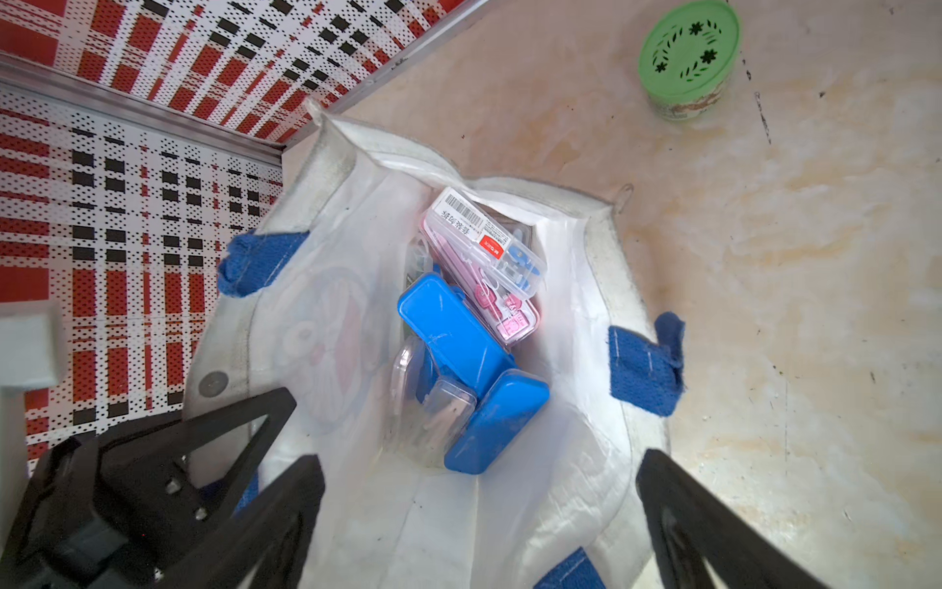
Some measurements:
How far past the fingertips, in the pointing direction, is the blue-strapped white canvas bag @ (x=335, y=168) (cm)? Round it.
14 cm

Looking at the image, does the blue-strapped white canvas bag @ (x=335, y=168) sit to the right of the end effector?
no

How much should the hand move up or down, in its own frame, to line up with the blue-strapped white canvas bag @ (x=335, y=168) (cm)? Round it.
6 cm up

